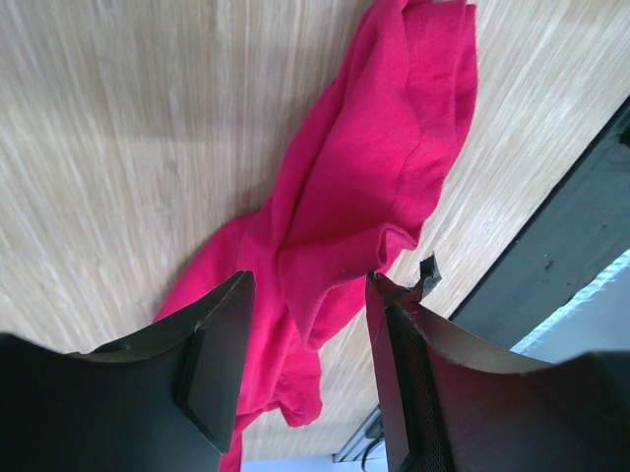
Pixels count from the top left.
How much do the fingers need to go left or right to get in line with the cloth at x=372, y=152? Report lengths in cm.
I'd say 2.9 cm to the right.

Suppose you drive the end effector forward by 9 cm. Would you still come up short of the cloth at x=372, y=152? Yes or no?
No.

